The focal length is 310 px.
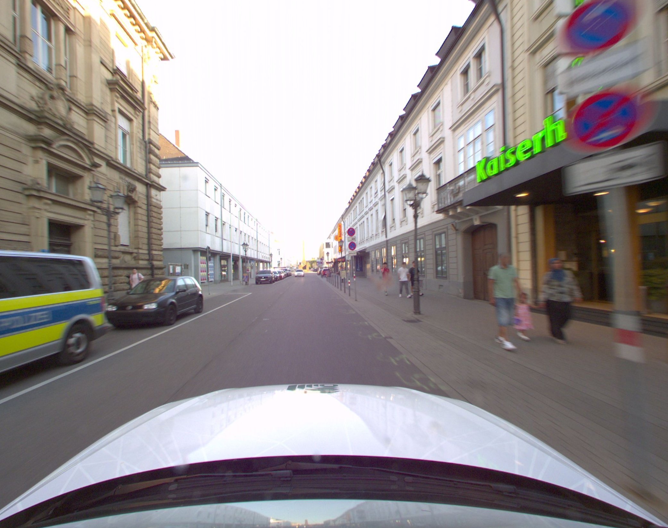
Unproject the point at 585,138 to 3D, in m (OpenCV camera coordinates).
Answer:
(1.80, -0.90, 2.42)

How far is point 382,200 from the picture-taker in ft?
97.4

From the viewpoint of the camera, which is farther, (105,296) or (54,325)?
(105,296)

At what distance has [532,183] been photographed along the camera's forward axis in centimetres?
771

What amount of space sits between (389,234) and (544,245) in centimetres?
1750

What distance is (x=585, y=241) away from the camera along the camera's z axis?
1094 centimetres

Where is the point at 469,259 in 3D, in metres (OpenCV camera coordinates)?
(6.14, -0.18, 14.80)

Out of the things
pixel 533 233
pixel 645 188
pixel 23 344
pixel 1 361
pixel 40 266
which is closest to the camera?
pixel 1 361

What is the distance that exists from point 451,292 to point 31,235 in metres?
17.9

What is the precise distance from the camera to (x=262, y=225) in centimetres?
6859

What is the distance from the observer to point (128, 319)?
811 cm

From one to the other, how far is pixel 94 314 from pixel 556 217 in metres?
12.8

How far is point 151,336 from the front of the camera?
726 centimetres

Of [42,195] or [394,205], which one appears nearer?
[42,195]

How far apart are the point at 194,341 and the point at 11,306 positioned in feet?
10.4

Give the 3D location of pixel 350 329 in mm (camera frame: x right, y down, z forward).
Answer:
(373, 1613, 7750)

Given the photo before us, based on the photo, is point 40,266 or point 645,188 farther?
point 645,188

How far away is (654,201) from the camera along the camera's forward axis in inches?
349

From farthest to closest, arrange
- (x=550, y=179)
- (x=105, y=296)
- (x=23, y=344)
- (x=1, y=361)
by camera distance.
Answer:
(x=550, y=179) > (x=105, y=296) > (x=23, y=344) > (x=1, y=361)

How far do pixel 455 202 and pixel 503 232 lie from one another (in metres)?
2.38

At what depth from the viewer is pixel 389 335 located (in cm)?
730

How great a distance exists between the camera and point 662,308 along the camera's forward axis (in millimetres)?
7679

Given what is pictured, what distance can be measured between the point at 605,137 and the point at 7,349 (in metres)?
6.71
